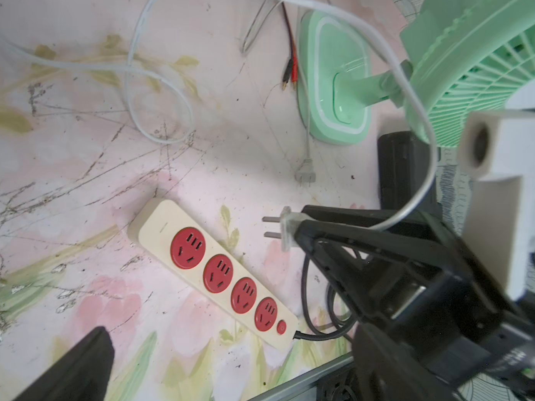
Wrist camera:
Q1. Set the gripper width for the power strip @ <163, 229>: how wide is it in inches? Digits only.
A1. 1.8

Q2. the depth at the green fan @ <506, 36> in inches? Digits only.
A2. 8.1

